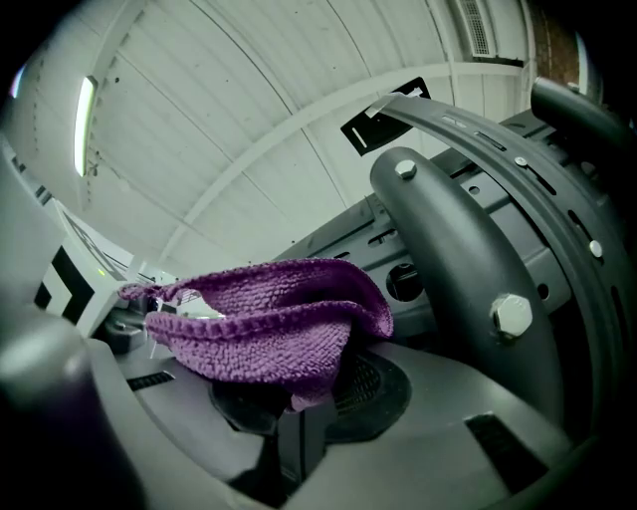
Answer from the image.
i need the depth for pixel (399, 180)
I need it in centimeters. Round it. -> That's 8 centimeters.
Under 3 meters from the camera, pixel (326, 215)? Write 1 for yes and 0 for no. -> 1
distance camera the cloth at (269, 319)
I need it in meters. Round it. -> Its depth is about 0.06 meters.
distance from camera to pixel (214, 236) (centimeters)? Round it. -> That's 198 centimeters.
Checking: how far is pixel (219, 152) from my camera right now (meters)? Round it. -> Roughly 1.14 meters.
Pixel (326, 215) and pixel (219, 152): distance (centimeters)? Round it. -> Approximately 141 centimeters.
